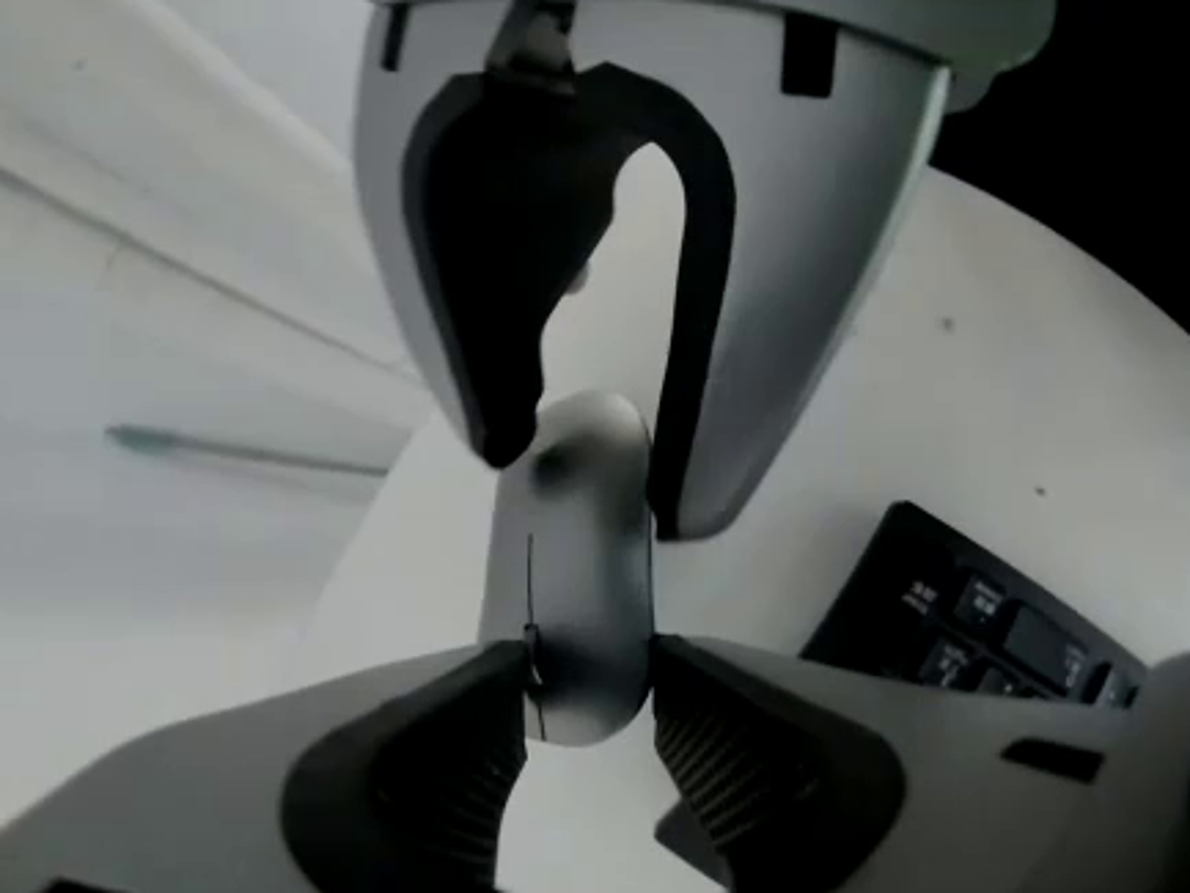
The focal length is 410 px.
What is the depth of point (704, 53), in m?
0.047
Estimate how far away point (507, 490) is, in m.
0.121
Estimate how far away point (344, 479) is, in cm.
84.6
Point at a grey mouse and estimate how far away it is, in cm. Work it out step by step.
Location: (581, 542)
Endpoints: (487, 568), (649, 568)
Apparent size = 649 − 487 = 162 px
Actual size ≈ 4.5 cm
Distance = focal length × actual size ÷ apparent size = 410 × 4.5 ÷ 162 = 11.4 cm
